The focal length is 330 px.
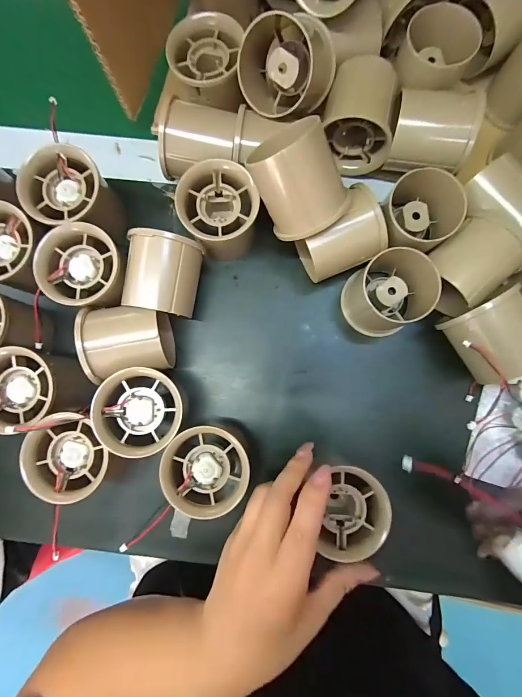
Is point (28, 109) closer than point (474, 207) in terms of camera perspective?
No

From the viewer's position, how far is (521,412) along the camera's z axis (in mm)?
235

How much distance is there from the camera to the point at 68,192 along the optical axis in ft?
0.758

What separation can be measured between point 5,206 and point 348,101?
9.57 inches

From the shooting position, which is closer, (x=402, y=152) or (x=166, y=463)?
(x=166, y=463)

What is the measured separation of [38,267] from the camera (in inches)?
8.66

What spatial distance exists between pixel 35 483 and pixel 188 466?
97 millimetres

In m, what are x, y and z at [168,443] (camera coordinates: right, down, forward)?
(-0.058, 0.060, 0.206)

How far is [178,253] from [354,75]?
173 mm

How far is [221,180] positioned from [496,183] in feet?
0.602

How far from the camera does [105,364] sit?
22.2 cm

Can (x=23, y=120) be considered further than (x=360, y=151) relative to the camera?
Yes

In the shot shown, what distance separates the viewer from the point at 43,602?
508 millimetres

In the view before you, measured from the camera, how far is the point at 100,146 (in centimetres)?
27.8

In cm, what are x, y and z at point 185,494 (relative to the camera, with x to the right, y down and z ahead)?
(-4.9, 9.4, 21.1)

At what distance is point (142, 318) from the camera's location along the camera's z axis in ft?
0.782

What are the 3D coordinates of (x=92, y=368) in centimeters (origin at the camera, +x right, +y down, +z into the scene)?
(-11.2, 1.3, 21.7)

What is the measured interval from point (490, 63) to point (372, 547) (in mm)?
358

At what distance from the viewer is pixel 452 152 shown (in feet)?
0.729

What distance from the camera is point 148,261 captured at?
0.742 ft
